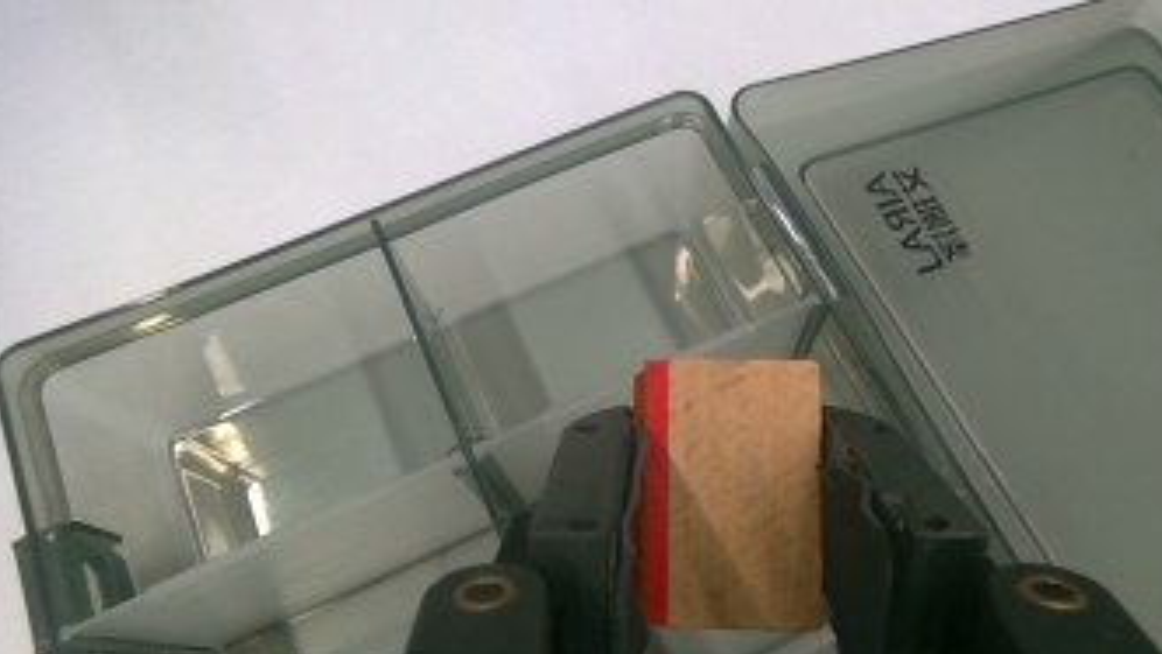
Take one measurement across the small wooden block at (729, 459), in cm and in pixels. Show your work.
Actual size ≈ 3.2 cm
Opposite edges: (729, 361), (729, 627)
Size in the image = 627 − 361 = 266 px
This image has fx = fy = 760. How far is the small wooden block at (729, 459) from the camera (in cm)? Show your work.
Distance from the camera = focal length × actual size ÷ size in the image = 760 × 3.2 ÷ 266 = 9.1 cm
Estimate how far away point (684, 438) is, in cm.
9.0
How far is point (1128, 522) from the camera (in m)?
0.152
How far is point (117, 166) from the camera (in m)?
0.185
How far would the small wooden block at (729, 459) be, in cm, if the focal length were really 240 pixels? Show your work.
Distance from the camera = focal length × actual size ÷ size in the image = 240 × 3.2 ÷ 266 = 2.9 cm
